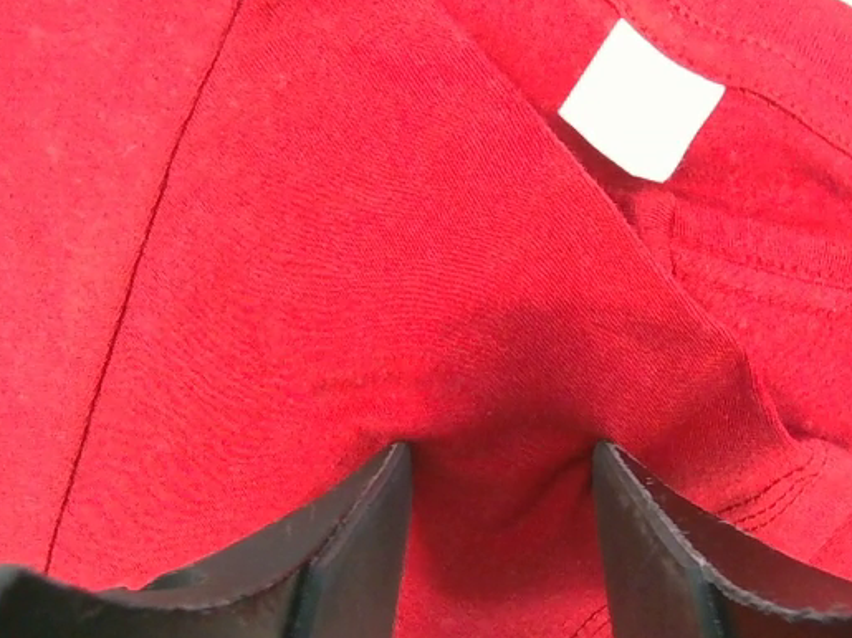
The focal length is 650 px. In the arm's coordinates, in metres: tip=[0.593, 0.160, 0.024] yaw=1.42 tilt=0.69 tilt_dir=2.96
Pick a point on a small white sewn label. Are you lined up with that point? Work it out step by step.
Small white sewn label: pixel (636, 104)
Going straight down, the gripper lands at: (498, 438)
Error right in the picture ≈ 0.031 m
Error up in the picture ≈ 0.077 m
Picture right, in the arm's axes = (cos(yaw), sin(yaw)) = (cos(1.42), sin(1.42)) = (0.150, 0.989)
Picture up, in the arm's axes = (-sin(yaw), cos(yaw)) = (-0.989, 0.150)
Move = error right × picture right + error up × picture up = 0.031 × (0.150, 0.989) + 0.077 × (-0.989, 0.150) = (-0.072, 0.042) m
New position = tip + move = (0.593, 0.160) + (-0.072, 0.042) = (0.521, 0.202) m
Length of the move = √((-0.072)² + 0.042²) = 0.083 m
Lined up (within 0.02 m)? 0.083 ≥ 0.02, so no
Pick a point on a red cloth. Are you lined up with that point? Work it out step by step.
Red cloth: pixel (290, 225)
Going straight down, the gripper lands at: (498, 438)
Error right in the picture ≈ -0.050 m
Error up in the picture ≈ 0.052 m
Picture right, in the arm's axes = (cos(yaw), sin(yaw)) = (cos(1.42), sin(1.42)) = (0.150, 0.989)
Picture up, in the arm's axes = (-sin(yaw), cos(yaw)) = (-0.989, 0.150)
Move = error right × picture right + error up × picture up = -0.050 × (0.150, 0.989) + 0.052 × (-0.989, 0.150) = (-0.059, -0.042) m
New position = tip + move = (0.593, 0.160) + (-0.059, -0.042) = (0.534, 0.118) m
Length of the move = √((-0.059)² + (-0.042)²) = 0.072 m
Lined up (within 0.02 m)? 0.072 ≥ 0.02, so no
